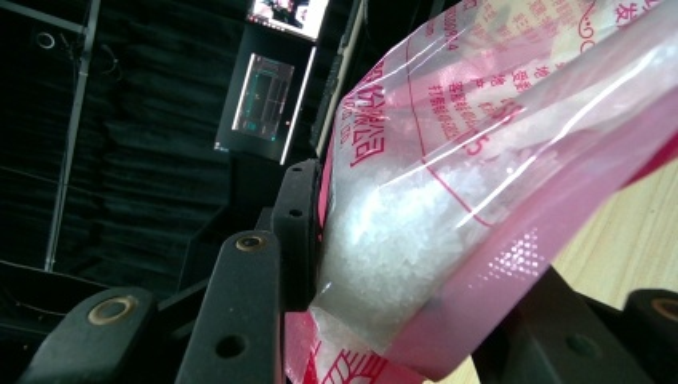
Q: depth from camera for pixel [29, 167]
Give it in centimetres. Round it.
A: I'd say 218 cm.
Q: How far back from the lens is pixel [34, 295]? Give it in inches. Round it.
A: I'd say 74 in.
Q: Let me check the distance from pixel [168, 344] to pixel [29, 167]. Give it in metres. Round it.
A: Roughly 2.87 m in a straight line.
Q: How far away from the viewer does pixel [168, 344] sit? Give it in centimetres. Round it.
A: I'd estimate 6 cm.
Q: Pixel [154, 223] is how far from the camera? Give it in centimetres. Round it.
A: Roughly 221 cm.
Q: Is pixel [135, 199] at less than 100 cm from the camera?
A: no
